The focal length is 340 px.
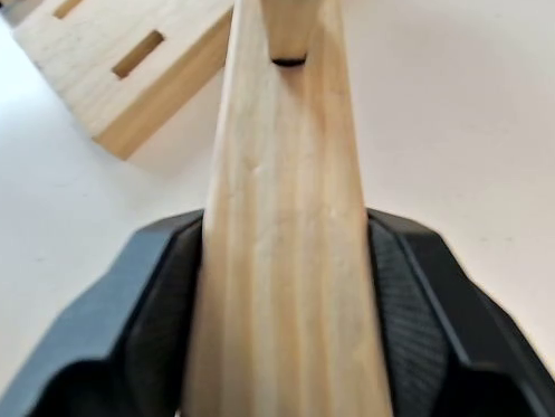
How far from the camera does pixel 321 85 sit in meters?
0.10

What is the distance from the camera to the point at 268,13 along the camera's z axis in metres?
0.08

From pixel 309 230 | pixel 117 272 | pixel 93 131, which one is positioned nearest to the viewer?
pixel 117 272

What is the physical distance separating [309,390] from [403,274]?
30mm

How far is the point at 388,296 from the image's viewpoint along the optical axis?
0.239 feet

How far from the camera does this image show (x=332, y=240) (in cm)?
8.2

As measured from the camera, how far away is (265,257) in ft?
0.26

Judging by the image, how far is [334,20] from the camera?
11.2 cm

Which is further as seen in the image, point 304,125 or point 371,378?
point 304,125

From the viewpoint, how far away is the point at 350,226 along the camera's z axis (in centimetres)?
8.4

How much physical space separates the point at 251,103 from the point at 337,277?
0.06 m

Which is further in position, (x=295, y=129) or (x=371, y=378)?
(x=295, y=129)

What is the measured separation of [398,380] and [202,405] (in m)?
0.04

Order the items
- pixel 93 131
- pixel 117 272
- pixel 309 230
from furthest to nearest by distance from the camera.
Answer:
pixel 93 131
pixel 309 230
pixel 117 272

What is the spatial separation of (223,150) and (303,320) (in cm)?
5.0

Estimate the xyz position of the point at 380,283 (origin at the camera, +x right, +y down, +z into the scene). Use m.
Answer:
(0.024, 0.017, 0.078)

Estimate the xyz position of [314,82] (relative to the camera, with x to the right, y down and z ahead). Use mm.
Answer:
(11, -38, 101)

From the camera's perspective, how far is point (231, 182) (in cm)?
8.9

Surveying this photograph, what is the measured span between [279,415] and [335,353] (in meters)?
0.02

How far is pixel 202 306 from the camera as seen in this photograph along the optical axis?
0.08m

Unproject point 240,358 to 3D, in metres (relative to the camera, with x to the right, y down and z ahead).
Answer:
(-0.008, 0.031, 0.071)

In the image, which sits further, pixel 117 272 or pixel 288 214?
pixel 288 214
